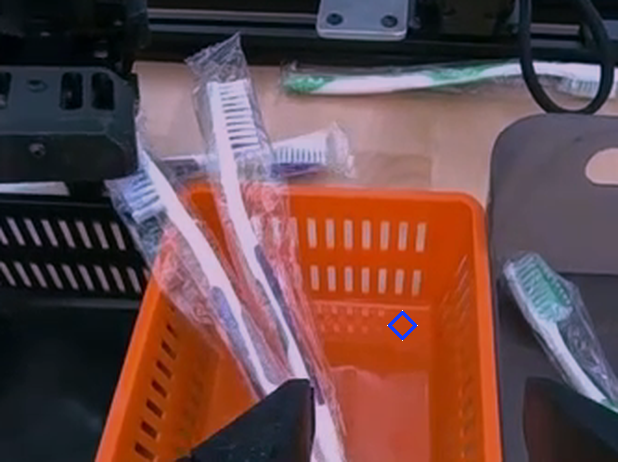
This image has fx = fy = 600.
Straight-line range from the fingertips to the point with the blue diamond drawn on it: 0.14 m.
